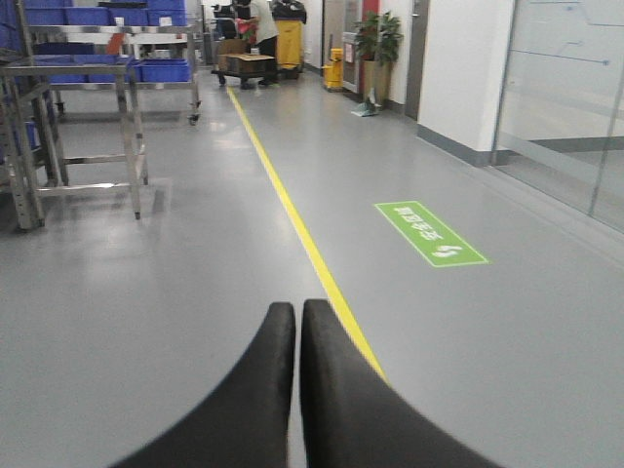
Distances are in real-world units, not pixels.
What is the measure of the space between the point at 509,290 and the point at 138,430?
4.751 ft

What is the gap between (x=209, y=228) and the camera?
8.034ft

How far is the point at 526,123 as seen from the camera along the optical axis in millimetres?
3132

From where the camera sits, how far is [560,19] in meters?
2.82

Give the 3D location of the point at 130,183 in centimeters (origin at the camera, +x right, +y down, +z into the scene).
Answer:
(-88.4, -14.8, 249.6)

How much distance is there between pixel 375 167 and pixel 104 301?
2177 millimetres

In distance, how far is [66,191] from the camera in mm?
2480

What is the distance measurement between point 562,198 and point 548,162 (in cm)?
24.5

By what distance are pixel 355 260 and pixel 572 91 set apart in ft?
5.53

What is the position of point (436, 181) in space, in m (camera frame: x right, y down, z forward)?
(0.886, -0.202, 3.180)

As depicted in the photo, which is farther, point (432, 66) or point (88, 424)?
point (432, 66)

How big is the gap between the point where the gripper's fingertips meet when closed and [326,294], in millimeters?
1790

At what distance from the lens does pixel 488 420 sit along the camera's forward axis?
1.31m

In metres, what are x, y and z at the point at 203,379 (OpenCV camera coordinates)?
(-0.293, 0.498, 1.443)

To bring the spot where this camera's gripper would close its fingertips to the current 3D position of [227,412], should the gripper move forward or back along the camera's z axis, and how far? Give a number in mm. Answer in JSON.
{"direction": "back", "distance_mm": 50}

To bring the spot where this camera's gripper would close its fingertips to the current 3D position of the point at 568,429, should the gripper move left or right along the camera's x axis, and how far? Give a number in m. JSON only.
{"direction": "right", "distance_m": 0.706}

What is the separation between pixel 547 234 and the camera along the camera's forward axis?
8.010 ft

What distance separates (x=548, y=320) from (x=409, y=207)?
112.3 centimetres

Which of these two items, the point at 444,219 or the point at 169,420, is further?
the point at 444,219

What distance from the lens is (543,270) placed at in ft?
6.88

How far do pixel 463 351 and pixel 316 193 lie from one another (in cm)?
154.1

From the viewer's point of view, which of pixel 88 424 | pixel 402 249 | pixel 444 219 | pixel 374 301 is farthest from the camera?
pixel 444 219

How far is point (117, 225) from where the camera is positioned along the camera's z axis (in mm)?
2474

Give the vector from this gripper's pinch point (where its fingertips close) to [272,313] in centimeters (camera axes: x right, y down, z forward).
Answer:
(-0.7, -0.8, -1.5)

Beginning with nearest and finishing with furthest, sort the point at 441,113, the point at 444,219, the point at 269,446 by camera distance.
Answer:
the point at 269,446, the point at 444,219, the point at 441,113

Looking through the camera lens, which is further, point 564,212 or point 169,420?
point 564,212

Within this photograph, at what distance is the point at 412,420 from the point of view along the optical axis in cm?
7.0
